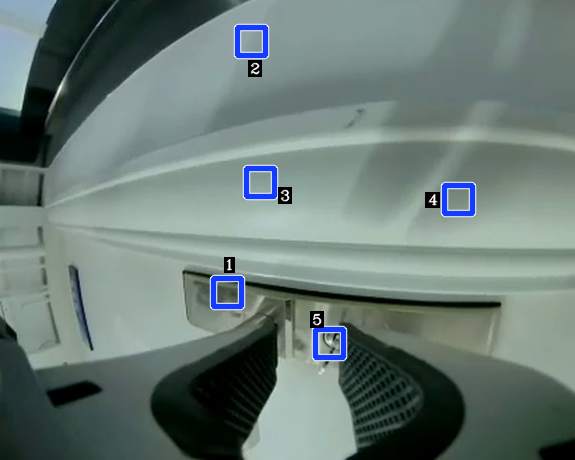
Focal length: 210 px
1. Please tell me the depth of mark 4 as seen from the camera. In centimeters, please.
That's 9.3 centimetres.
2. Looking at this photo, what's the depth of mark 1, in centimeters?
21.6 centimetres or so.
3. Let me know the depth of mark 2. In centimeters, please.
Roughly 16.4 centimetres.
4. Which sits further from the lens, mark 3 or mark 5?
Mark 5 is farther.
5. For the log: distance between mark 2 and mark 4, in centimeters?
Around 22.3 centimetres, point to point.
